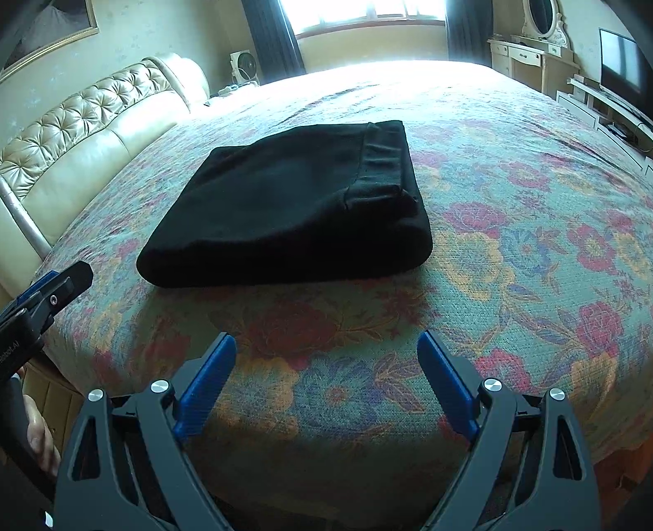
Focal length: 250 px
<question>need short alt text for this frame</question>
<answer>Open gripper facing folded black fabric on a bed</answer>
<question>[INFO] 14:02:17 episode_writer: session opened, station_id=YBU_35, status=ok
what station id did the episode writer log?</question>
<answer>YBU_35</answer>
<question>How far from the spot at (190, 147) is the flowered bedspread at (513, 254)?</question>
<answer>Roughly 82.8 centimetres</answer>
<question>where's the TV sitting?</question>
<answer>on the white stand</answer>
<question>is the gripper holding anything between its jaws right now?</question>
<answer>No, the jaws are open and empty.</answer>
